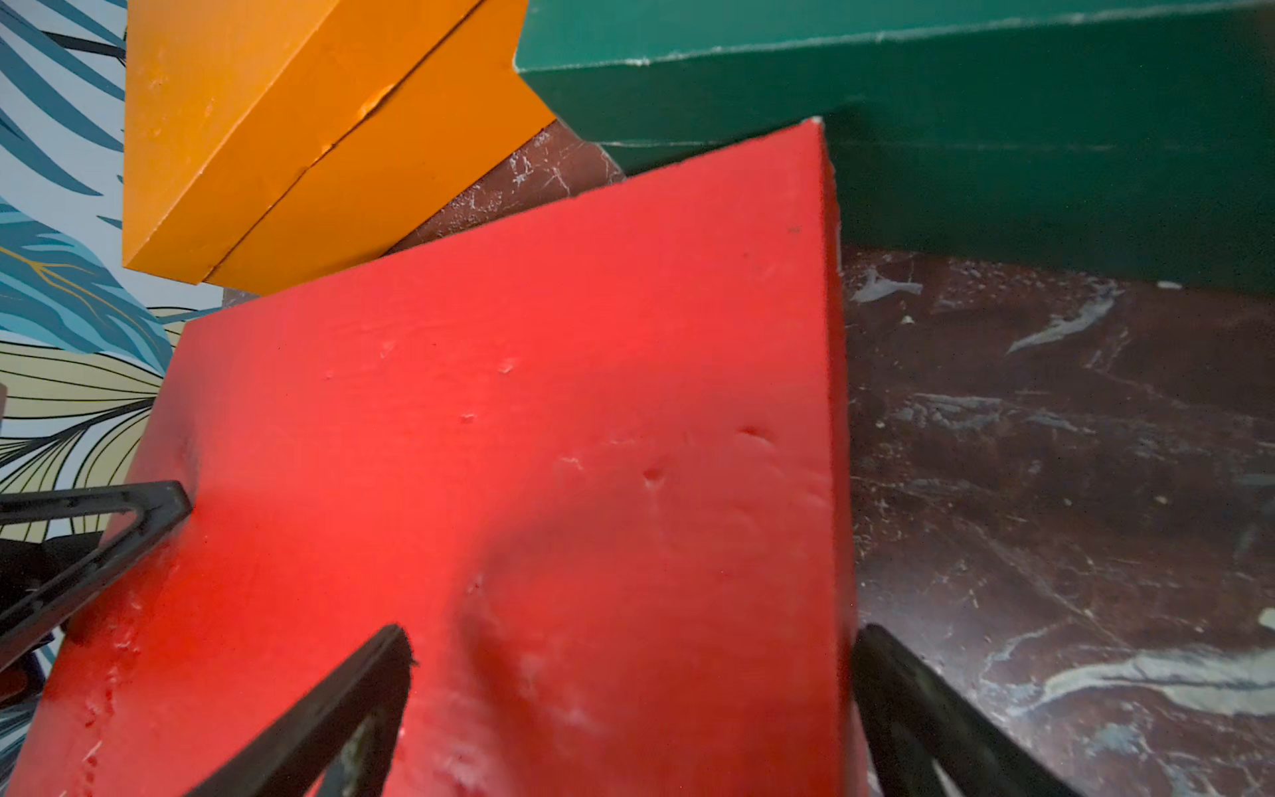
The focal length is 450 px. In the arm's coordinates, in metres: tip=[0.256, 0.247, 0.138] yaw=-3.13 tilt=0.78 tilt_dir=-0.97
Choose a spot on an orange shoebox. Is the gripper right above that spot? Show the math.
Orange shoebox: pixel (316, 120)
Where the gripper would land: (629, 647)
Gap right in the picture ≈ -0.209 m
Gap up in the picture ≈ 0.210 m
Picture right, in the arm's axes = (cos(yaw), sin(yaw)) = (cos(-3.13), sin(-3.13)) = (-1.000, -0.012)
Picture up, in the arm's axes = (-sin(yaw), cos(yaw)) = (0.012, -1.000)
Move = gap right × picture right + gap up × picture up = -0.209 × (-1.000, -0.012) + 0.210 × (0.012, -1.000) = (0.212, -0.207) m
Goal = tip + move = (0.256, 0.247) + (0.212, -0.207) = (0.468, 0.040) m
Length of the move = √(0.212² + (-0.207)²) = 0.296 m
Lined up (within 0.02 m)? 0.296 ≥ 0.02, so no
